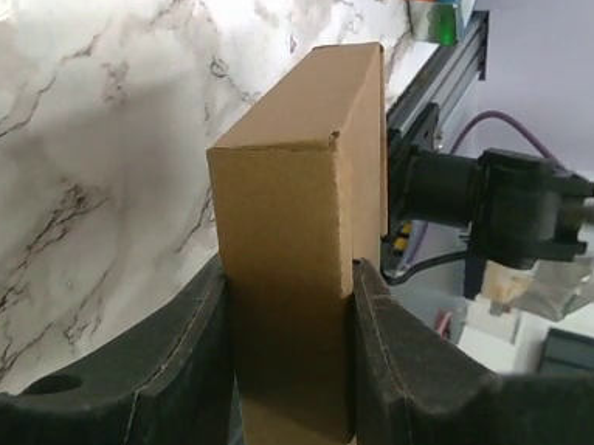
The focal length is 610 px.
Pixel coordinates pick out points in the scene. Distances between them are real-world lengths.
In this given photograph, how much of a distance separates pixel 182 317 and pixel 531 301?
0.988 metres

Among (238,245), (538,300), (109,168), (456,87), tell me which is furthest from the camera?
(538,300)

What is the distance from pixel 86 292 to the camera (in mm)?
218

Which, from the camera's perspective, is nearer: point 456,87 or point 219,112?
point 219,112

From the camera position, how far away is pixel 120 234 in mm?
227

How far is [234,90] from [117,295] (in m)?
0.104

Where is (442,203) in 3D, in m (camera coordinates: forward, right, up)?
(0.506, 0.123, 0.016)

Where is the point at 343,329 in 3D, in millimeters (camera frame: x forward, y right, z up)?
(120, 9, -21)

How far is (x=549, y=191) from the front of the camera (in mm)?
451

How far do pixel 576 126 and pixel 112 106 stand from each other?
2.304 feet

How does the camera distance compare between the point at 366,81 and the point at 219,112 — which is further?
the point at 219,112

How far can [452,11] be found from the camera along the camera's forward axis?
1.490 ft

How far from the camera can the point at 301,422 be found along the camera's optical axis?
131mm

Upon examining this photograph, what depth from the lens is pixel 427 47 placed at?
0.544m

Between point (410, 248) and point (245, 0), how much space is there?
39.4 centimetres

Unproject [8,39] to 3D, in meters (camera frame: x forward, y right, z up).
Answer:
(0.167, -0.080, 0.051)

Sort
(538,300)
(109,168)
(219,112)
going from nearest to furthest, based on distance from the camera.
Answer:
(109,168) → (219,112) → (538,300)

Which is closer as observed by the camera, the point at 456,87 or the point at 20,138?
the point at 20,138

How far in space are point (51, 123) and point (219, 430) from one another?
0.405ft

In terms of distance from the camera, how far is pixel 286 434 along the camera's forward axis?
0.438 ft

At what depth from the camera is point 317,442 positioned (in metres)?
0.132

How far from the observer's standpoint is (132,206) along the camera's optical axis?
230 mm

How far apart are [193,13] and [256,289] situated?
0.502 feet
